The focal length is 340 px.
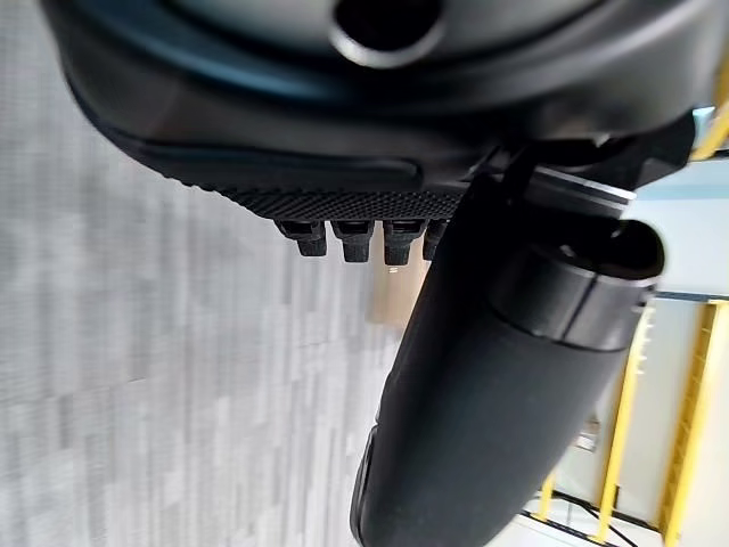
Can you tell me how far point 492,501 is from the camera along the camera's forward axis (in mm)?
75

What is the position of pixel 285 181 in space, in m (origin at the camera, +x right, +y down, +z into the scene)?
(-0.020, -0.022, 0.071)

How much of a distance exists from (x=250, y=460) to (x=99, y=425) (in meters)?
0.437

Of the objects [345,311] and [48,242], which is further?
[345,311]

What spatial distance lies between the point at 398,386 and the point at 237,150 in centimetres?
5.8

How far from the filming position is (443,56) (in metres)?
0.048

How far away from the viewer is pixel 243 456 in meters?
0.957

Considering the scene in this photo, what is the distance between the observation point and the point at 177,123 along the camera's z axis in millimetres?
57

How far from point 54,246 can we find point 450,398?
2.360 ft

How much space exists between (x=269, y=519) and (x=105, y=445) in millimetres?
628

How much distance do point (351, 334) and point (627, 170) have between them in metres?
1.298

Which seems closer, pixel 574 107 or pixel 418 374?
pixel 574 107

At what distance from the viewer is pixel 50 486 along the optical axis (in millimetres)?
586

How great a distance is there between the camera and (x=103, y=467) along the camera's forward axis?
0.658 meters

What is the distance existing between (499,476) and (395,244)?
11.6 centimetres

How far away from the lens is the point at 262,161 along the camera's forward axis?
0.064 metres

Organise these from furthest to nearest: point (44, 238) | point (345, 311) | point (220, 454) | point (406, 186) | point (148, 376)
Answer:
1. point (345, 311)
2. point (220, 454)
3. point (148, 376)
4. point (44, 238)
5. point (406, 186)

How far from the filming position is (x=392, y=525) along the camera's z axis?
0.084 meters

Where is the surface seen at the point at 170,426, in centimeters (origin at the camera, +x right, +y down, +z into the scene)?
(-46.4, 30.1, 76.5)

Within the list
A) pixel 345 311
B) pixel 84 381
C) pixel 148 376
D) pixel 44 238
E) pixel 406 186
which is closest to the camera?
pixel 406 186

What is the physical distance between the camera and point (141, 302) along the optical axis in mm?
672

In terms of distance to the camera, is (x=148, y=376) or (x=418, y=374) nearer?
(x=418, y=374)

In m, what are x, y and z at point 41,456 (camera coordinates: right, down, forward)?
(-0.564, 0.276, 0.570)
